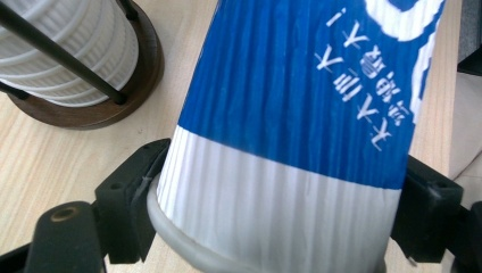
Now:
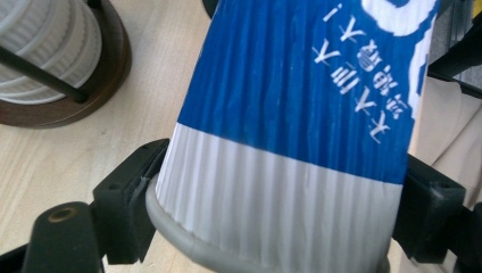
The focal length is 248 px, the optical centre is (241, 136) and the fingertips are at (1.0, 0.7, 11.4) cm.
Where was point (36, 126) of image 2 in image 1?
[82, 127]
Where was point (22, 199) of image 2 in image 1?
[69, 194]
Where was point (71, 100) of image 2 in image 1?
[112, 102]
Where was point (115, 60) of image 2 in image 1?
[150, 65]
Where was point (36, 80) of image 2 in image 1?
[87, 81]
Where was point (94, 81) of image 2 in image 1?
[132, 84]
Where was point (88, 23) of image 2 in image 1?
[127, 32]
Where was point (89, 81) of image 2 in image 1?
[128, 84]
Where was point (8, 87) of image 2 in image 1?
[62, 89]
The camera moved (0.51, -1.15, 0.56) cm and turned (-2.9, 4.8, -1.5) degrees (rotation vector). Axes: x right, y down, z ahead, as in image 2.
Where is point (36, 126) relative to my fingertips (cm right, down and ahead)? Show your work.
Same point in image 1: (82, 127)
Lens distortion: small
With the camera's turn undone = (82, 127) rotated by (2.9, -4.8, 1.5) degrees = (51, 109)
Parallax in y = 109 - 126 = -17 px
Pixels from centre = 109 - 136 = -27 px
Depth = (focal length · move down - pixels from centre · move ahead) / parallax = (248 · (-1.15) - (-27) · 0.56) / (-17) = (-285.2 - (-15.12)) / (-17) = -270.08 / (-17) = 15.9 cm
Right of the camera ≈ -13.3 cm
Down from the camera ≈ -0.6 cm
From the fingertips = (right, down, depth) - fingertips = (-13.3, -0.6, 15.9) - (1.0, 0.7, 11.4) = (-14.3, -1.3, 4.5) cm
Between the fingers? no
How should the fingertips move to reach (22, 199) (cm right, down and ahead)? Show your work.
Same point in image 1: (69, 194)
Lens distortion: small
With the camera's turn undone = (69, 194) rotated by (2.9, -4.8, 1.5) degrees = (37, 179)
Parallax in y = 179 - 199 = -20 px
Pixels from centre = 179 - 136 = 43 px
Depth = (focal length · move down - pixels from centre · move ahead) / parallax = (248 · (-1.15) - 43 · 0.56) / (-20) = (-285.2 - 24.08) / (-20) = -309.28 / (-20) = 15.5 cm
Right of the camera ≈ -13.9 cm
Down from the camera ≈ 4.0 cm
From the fingertips = (right, down, depth) - fingertips = (-13.9, 4.0, 15.5) - (1.0, 0.7, 11.4) = (-14.9, 3.3, 4.1) cm
Between the fingers? no
